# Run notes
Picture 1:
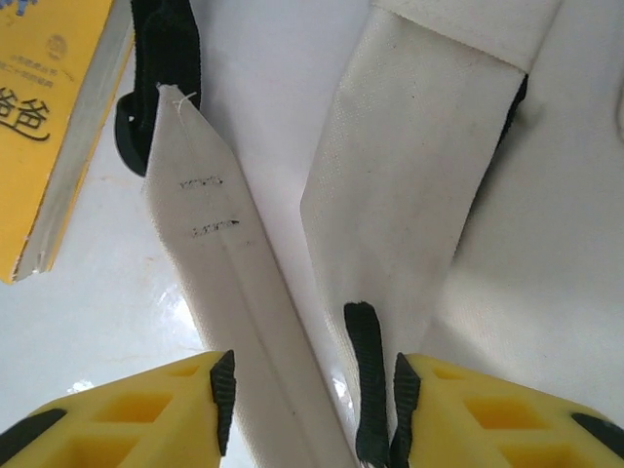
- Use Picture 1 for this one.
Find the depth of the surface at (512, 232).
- ~127 millimetres
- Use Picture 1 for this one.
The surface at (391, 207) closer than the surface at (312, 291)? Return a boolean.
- True
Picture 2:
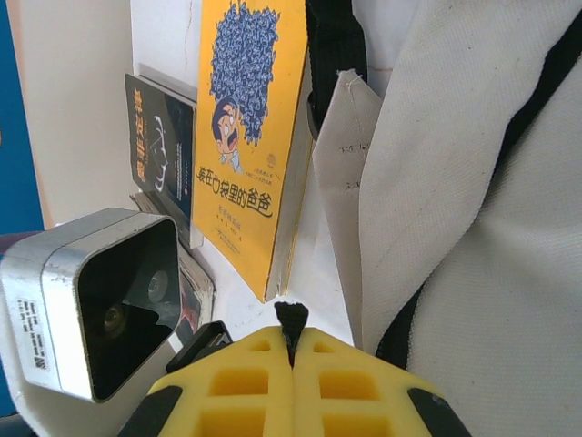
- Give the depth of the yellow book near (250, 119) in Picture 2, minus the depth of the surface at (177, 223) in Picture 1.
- 120 millimetres
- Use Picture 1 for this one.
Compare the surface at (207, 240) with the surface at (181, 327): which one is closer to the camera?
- The surface at (207, 240)
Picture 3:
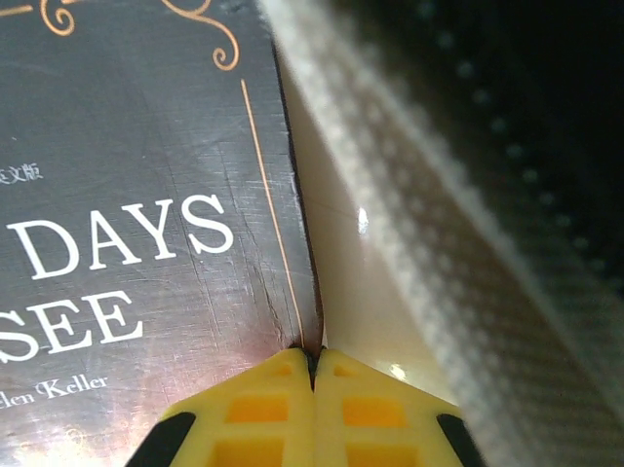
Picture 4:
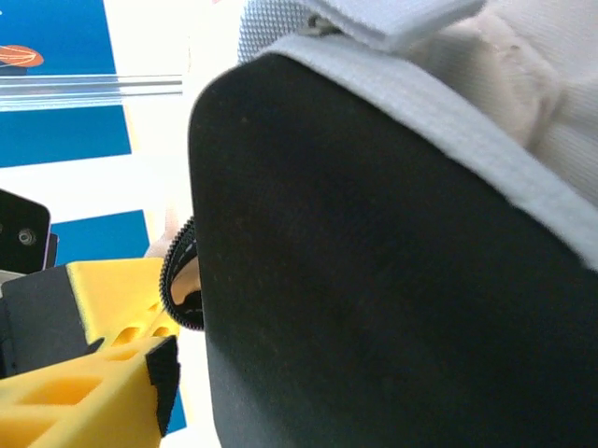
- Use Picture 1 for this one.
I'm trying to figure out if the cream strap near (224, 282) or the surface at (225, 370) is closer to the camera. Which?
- The surface at (225, 370)
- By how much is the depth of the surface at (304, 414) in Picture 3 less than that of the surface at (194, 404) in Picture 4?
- 614 millimetres
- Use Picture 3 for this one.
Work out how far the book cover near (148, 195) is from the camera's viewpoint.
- ~80 millimetres
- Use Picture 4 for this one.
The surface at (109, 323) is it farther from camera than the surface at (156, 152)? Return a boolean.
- False
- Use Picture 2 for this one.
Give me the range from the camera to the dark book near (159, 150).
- ~406 millimetres
